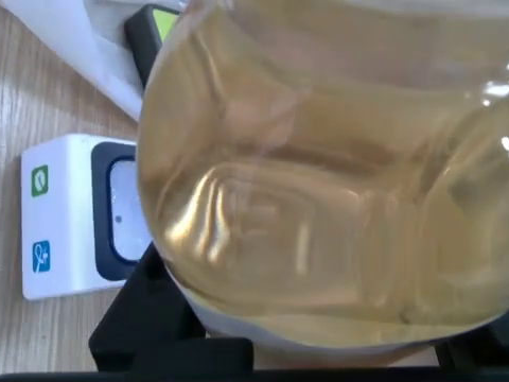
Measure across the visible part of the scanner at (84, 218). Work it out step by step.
Physical size ≈ 8.9 cm
Edges: (80, 134), (88, 291)
Size in pixels = √((88 − 80)² + (291 − 134)²) = 157 px
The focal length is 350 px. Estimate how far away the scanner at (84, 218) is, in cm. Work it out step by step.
Depth = focal length × physical size / size in pixels = 350 × 8.9 / 157 = 19.8 cm
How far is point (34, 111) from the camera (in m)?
0.23
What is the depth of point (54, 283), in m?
0.19
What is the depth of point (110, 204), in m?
0.20
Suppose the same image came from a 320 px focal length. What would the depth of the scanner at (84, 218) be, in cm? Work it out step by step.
Depth = focal length × physical size / size in pixels = 320 × 8.9 / 157 = 18.1 cm
